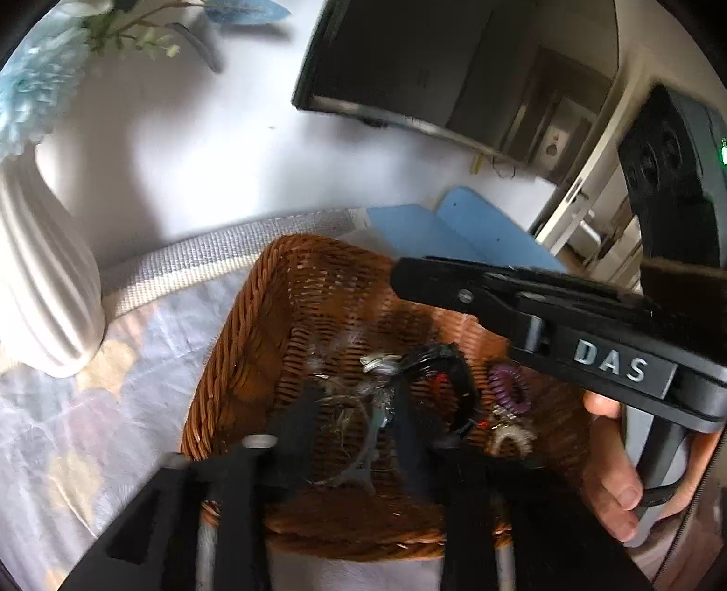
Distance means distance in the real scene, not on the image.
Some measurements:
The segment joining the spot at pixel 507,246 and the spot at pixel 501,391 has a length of 27.6 cm.
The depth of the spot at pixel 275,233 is 28.0 cm.
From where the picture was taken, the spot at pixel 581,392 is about 19.5 cm away.
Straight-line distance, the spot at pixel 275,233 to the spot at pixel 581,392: 33.5 cm.
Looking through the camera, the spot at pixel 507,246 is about 41.4 cm away.
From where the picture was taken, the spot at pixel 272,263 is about 17.3 cm away.
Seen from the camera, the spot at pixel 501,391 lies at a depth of 21.9 cm.
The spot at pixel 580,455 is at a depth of 16.2 cm.
